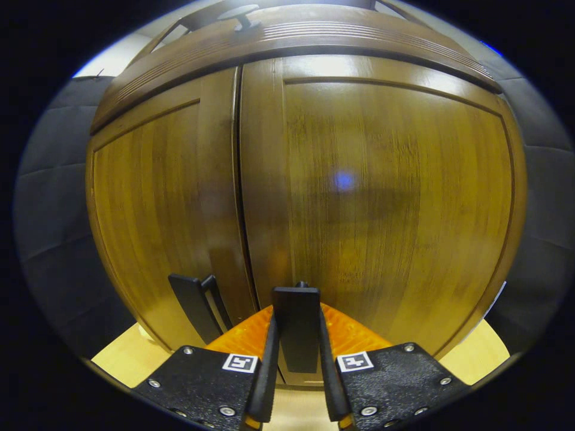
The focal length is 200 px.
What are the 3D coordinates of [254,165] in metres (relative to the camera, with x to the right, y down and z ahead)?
(-0.022, -0.038, 0.122)

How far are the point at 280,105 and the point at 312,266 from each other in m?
0.13

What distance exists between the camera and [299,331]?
108 mm

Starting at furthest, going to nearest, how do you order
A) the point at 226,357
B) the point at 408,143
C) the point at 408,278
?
the point at 408,278, the point at 408,143, the point at 226,357

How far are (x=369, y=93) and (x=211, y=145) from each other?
0.391 feet

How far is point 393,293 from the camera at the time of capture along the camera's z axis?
0.425 feet

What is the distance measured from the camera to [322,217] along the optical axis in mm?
125

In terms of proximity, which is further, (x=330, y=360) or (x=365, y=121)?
(x=365, y=121)

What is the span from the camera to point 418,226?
0.11 metres

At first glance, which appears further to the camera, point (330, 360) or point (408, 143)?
point (408, 143)

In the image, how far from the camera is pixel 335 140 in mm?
110

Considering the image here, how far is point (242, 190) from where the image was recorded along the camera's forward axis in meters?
0.13

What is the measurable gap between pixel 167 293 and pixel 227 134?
0.20 m

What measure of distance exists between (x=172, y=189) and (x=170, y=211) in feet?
0.07

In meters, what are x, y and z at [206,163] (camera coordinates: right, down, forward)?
(-0.060, -0.043, 0.127)

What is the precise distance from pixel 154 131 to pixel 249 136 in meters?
0.10

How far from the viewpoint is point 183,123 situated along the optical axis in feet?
0.41

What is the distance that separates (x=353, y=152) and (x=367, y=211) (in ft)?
0.15

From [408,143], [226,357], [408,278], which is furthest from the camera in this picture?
[408,278]

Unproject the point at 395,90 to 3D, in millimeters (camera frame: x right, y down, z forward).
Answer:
(74, -102, 91)

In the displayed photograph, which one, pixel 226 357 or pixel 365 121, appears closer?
pixel 226 357

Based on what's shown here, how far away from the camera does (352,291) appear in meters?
0.14

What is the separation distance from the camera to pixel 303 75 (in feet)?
0.33
